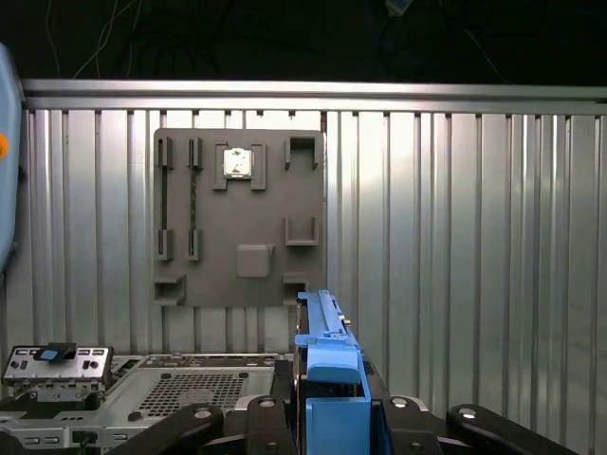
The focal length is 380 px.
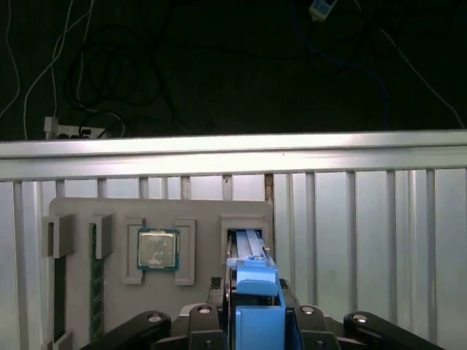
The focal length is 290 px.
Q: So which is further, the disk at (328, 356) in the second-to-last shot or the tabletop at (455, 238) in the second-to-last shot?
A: The tabletop.
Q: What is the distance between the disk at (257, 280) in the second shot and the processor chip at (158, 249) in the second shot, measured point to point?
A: 14.9 cm.
